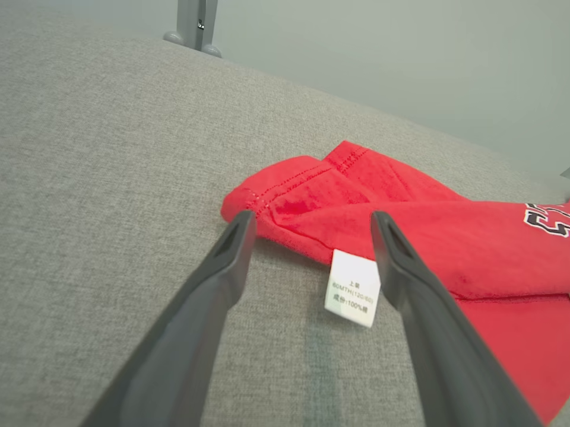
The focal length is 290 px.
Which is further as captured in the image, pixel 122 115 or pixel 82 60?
pixel 82 60

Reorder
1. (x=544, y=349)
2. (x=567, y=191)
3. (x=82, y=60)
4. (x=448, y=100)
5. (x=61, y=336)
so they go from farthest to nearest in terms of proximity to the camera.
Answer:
(x=448, y=100) → (x=567, y=191) → (x=82, y=60) → (x=544, y=349) → (x=61, y=336)

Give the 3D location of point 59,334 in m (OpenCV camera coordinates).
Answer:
(-0.077, 0.041, 0.101)

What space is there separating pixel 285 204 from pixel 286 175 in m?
0.018

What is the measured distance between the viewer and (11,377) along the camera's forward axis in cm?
9.1

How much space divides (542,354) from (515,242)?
0.229 feet

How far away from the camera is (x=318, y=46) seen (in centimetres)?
51.8

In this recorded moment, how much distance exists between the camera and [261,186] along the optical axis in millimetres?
133

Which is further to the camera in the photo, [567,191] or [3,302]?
[567,191]

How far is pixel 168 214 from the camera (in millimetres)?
140

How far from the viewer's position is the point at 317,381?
4.54 inches

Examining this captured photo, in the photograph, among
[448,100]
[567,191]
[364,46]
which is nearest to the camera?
[567,191]

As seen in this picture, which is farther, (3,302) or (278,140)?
(278,140)

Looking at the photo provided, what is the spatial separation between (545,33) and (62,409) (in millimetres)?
753

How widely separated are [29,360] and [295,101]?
235 millimetres

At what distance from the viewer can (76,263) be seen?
0.116 metres

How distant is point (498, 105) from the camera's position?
0.572 meters

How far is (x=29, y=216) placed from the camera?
0.401 feet

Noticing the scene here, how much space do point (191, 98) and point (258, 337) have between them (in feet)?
0.549

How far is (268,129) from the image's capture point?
20.7 centimetres

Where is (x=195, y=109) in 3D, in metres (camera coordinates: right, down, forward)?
(-0.061, -0.071, 0.198)

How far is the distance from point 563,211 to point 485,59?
0.410 m

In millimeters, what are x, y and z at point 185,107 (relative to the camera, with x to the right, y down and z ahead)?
(-67, -71, 197)
